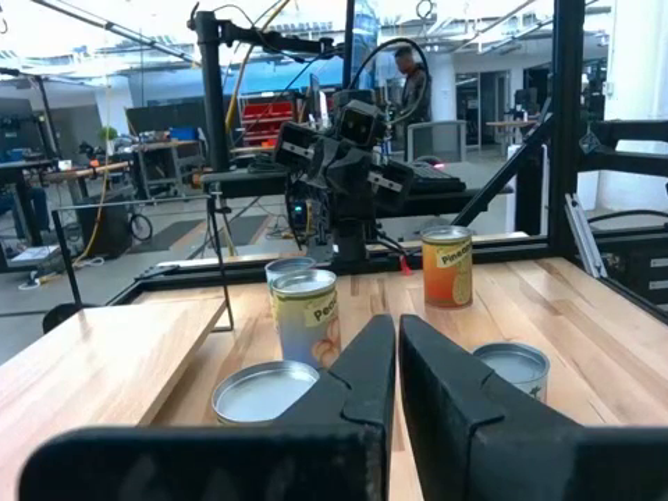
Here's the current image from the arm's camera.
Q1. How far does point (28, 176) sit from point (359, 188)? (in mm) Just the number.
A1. 4828

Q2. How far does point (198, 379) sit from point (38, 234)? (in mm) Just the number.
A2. 4921

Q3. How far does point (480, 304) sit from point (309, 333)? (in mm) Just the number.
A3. 273

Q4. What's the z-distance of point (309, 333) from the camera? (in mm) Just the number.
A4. 457

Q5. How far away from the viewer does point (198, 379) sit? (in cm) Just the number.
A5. 49.6

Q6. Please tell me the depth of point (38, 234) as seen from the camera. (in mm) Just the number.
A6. 4556

